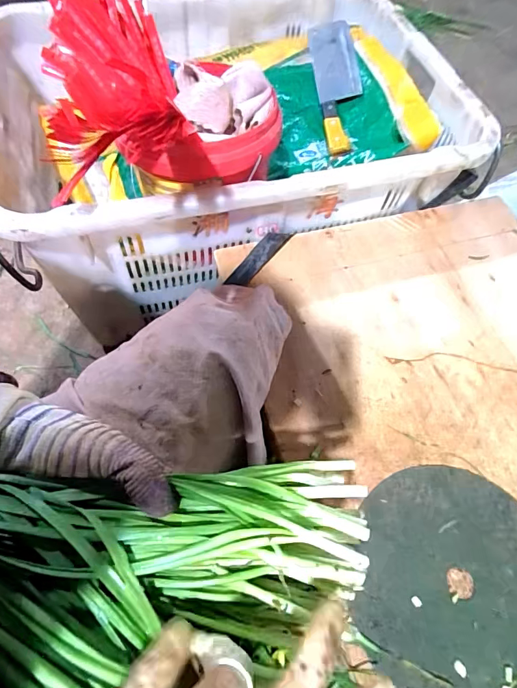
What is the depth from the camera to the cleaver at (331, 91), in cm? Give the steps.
Edge pixels: (323, 24), (347, 153)
True size across the line of sight ≈ 21.1 cm
Apparent size = √((347 - 323)² + (153 - 24)²) = 131 px
Focal length ≈ 410 px
Distance = focal length × true size / apparent size = 410 × 21.1 / 131 = 66.0 cm
